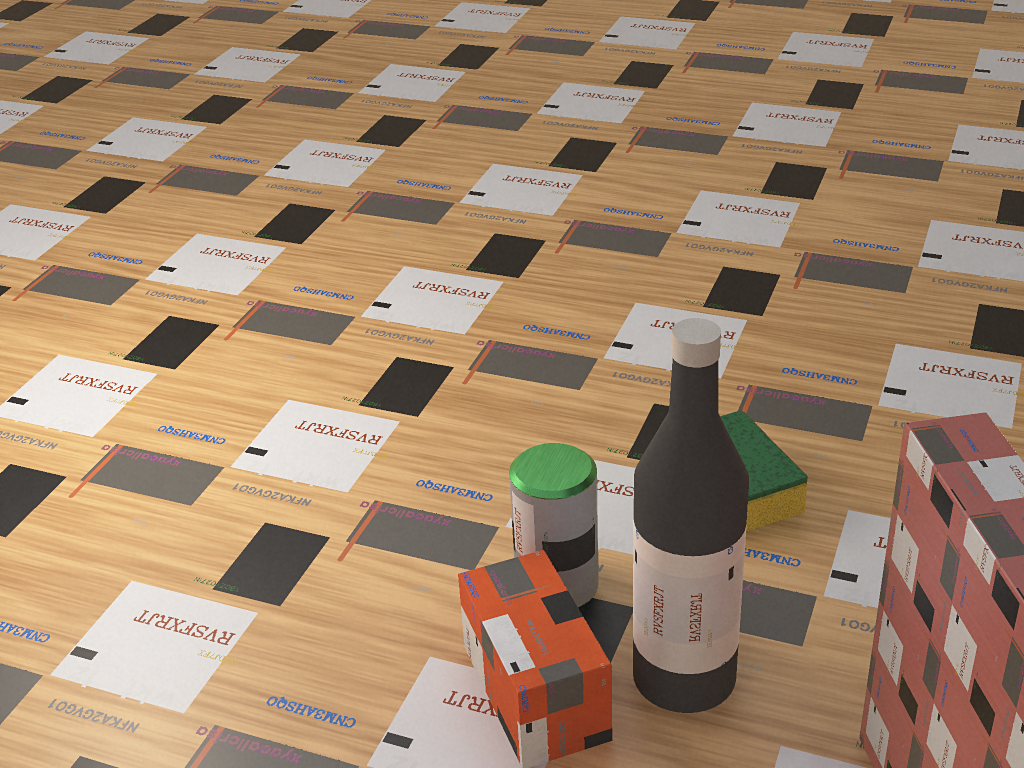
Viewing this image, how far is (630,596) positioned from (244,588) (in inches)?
12.26

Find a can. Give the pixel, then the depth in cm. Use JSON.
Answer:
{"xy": [558, 513], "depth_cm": 102.6}

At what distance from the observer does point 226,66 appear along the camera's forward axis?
2058 mm

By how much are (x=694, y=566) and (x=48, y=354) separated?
2.627 feet

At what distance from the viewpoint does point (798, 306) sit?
1.440 meters

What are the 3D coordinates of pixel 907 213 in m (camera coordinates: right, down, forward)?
(0.453, -0.195, 1.593)

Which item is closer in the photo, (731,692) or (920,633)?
(920,633)

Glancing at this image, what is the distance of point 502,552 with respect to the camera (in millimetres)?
1148

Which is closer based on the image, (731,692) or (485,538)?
(731,692)

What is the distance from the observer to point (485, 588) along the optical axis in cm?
100.2

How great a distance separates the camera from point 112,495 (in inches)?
48.58

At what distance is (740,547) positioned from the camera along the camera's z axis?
3.054 ft

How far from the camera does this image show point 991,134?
68.98 inches

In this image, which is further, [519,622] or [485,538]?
[485,538]

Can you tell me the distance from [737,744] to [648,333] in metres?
0.533

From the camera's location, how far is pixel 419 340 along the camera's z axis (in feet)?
4.657

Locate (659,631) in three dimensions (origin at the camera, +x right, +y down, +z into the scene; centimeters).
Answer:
(10.2, 17.1, 96.1)

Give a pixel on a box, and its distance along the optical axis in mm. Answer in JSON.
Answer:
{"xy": [536, 658], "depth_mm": 943}

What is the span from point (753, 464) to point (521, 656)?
31.7 centimetres
